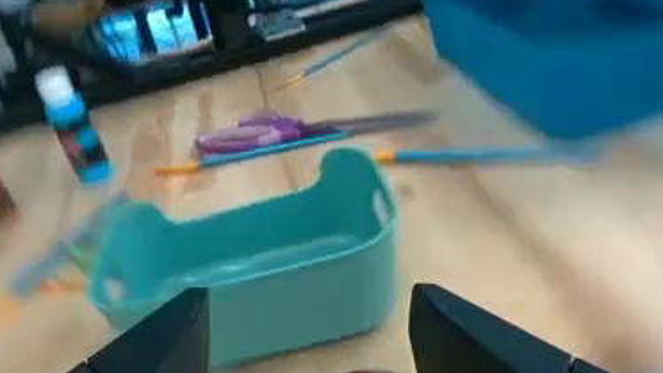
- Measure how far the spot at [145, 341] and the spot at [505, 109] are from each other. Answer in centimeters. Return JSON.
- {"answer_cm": 42.4}
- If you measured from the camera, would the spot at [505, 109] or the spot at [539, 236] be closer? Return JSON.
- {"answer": "spot at [539, 236]"}
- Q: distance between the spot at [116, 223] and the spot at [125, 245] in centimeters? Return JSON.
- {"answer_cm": 1.3}
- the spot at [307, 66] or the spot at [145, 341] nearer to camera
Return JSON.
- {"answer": "spot at [145, 341]"}
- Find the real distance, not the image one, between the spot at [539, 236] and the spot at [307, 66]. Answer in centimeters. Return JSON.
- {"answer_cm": 38.8}
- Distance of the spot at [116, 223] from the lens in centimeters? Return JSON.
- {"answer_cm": 31.9}
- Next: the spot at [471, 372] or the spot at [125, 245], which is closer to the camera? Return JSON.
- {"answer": "spot at [471, 372]"}
